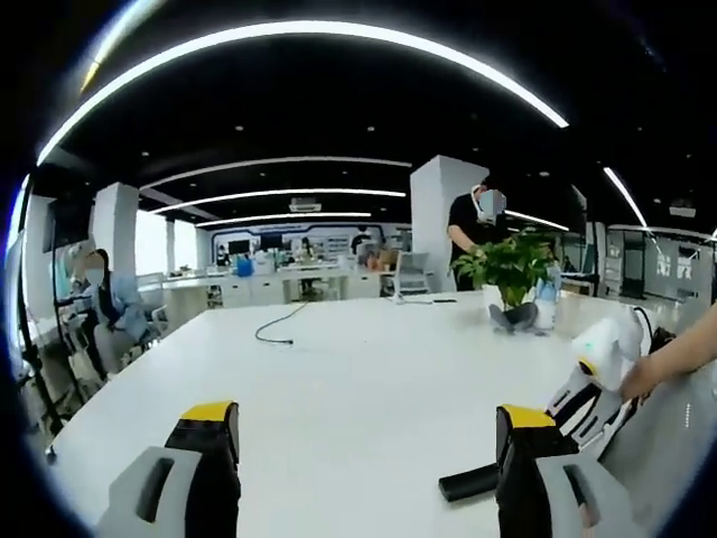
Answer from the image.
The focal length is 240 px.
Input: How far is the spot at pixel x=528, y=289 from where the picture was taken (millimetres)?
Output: Approximately 660 millimetres.
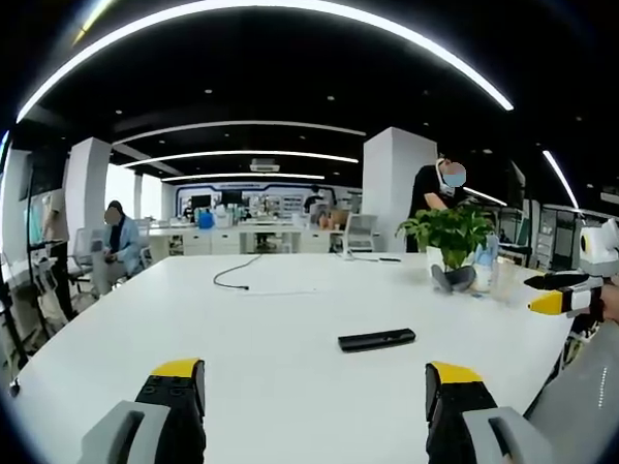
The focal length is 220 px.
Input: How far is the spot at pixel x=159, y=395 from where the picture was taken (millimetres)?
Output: Approximately 56 millimetres.
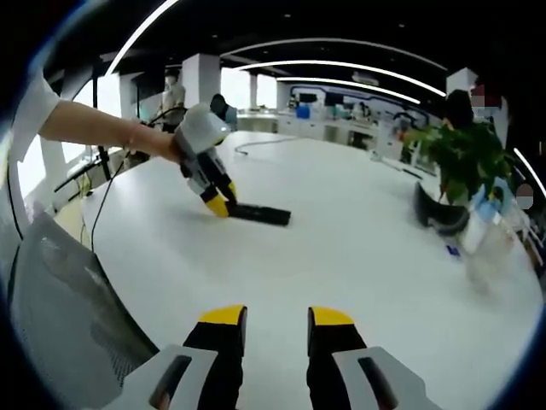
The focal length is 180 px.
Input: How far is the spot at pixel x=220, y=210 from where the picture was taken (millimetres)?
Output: Approximately 320 millimetres.
